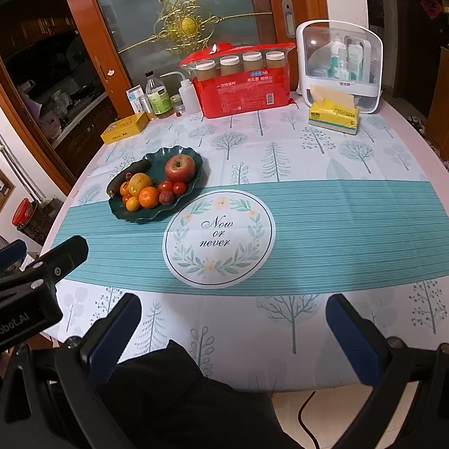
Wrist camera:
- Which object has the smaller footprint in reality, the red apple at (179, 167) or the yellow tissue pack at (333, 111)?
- the red apple
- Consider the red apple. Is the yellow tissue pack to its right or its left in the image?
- right
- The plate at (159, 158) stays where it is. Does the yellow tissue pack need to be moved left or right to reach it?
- left
